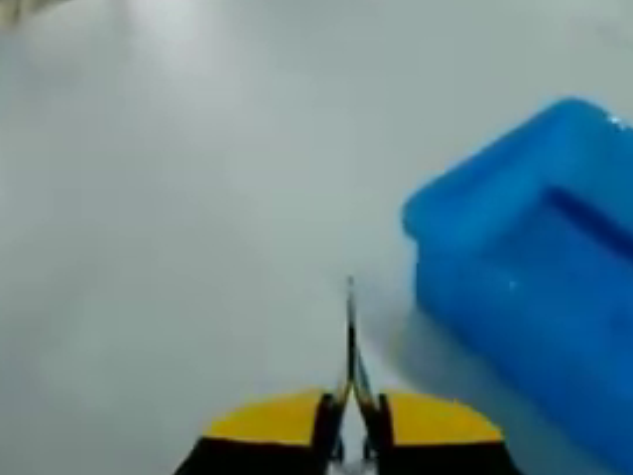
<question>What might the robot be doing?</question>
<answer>Possibly moving near a container</answer>
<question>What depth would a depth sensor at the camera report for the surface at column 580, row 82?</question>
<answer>31.5 cm</answer>
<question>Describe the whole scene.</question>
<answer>A plain, pale surface fills most of the slightly blurry view. A blue container is partly visible on the right, cut off by the edge of the photo. At the bottom, a gripper with yellow and black parts and thin, pointed metallic tips reaches into view.</answer>
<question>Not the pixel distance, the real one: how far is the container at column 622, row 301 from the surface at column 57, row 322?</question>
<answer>26.3 cm</answer>
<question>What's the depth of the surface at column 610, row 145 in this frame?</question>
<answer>20.3 cm</answer>
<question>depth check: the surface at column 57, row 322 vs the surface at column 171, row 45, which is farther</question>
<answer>The surface at column 171, row 45</answer>
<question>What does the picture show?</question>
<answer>It shows a gripper with thin pointed tips over a pale surface, with a blue container to the right.</answer>
